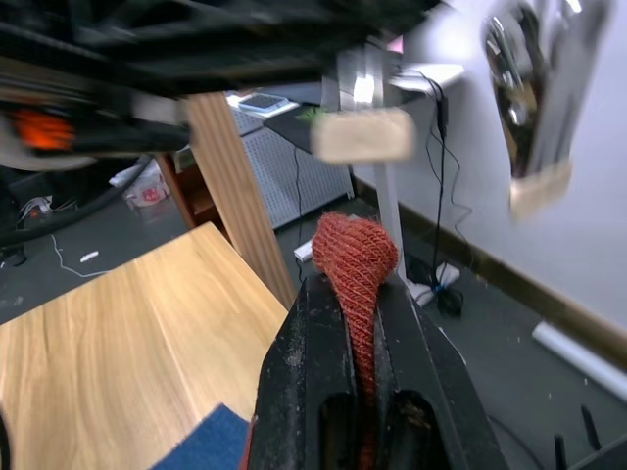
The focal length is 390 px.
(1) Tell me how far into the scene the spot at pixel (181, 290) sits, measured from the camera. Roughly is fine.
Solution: Approximately 404 mm.
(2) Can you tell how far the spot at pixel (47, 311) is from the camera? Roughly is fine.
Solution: Approximately 424 mm.
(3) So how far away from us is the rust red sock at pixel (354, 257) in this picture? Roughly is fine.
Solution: Approximately 74 mm.
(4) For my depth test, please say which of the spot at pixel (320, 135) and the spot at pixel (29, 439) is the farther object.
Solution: The spot at pixel (29, 439).
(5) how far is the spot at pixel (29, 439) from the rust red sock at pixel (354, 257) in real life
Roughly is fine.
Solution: Approximately 356 mm.
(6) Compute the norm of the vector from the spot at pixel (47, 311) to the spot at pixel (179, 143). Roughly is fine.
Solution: Approximately 419 mm.
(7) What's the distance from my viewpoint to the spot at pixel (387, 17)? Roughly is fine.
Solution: Approximately 79 mm.
